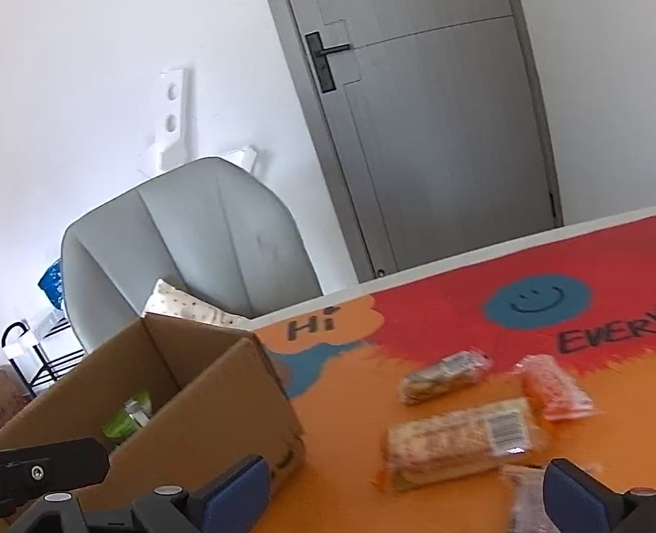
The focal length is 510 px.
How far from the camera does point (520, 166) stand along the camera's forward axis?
1.87m

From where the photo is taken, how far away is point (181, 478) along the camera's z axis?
9.91 inches

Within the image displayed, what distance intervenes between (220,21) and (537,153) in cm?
129.4

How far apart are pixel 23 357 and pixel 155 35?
1501 mm

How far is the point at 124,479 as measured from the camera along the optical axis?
0.754ft

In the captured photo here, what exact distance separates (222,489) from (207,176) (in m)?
0.94

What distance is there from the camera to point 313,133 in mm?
1844

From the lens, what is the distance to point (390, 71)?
1.76 m

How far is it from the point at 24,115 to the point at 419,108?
1.61m

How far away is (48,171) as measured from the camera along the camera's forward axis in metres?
1.91

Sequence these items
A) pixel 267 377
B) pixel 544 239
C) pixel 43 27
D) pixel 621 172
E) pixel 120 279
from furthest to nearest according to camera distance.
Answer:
pixel 43 27, pixel 621 172, pixel 120 279, pixel 544 239, pixel 267 377

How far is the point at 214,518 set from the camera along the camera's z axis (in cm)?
9.7

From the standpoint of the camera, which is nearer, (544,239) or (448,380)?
(448,380)

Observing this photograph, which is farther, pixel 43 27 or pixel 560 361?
pixel 43 27

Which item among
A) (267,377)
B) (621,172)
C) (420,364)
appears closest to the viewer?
(267,377)

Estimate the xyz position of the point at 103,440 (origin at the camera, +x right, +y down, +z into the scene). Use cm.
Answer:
(-17.3, 12.3, 34.4)

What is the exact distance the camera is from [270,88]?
1791mm

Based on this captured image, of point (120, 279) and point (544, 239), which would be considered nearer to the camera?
point (544, 239)

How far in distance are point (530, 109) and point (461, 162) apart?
0.34 m

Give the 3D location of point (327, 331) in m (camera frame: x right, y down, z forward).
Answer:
(-0.001, 0.061, 0.483)

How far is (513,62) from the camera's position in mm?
1720

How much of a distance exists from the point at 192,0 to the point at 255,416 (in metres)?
1.82

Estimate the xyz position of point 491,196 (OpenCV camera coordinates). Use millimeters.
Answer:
(628, -283, 1924)
